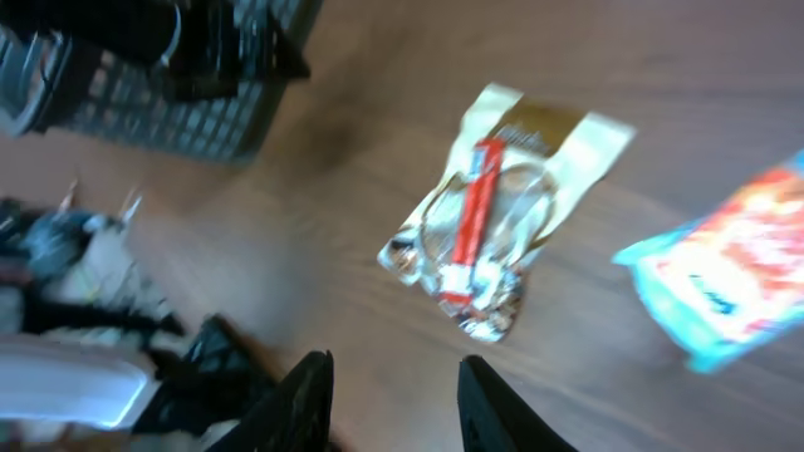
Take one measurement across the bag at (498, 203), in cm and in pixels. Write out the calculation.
Real size ≈ 22.2 cm
Edge pixels: (437, 299), (561, 107)
Apparent size = sqrt((561 - 437)^2 + (299 - 107)^2) = 229 px
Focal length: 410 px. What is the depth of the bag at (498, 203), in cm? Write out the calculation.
Distance from the camera = focal length * real size / apparent size = 410 * 22.2 / 229 = 39.7 cm
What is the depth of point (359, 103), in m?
0.55
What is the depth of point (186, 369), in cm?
44.7
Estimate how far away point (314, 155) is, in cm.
58.0
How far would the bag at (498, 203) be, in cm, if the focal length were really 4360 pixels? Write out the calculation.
Distance from the camera = focal length * real size / apparent size = 4360 * 22.2 / 229 = 422.7 cm
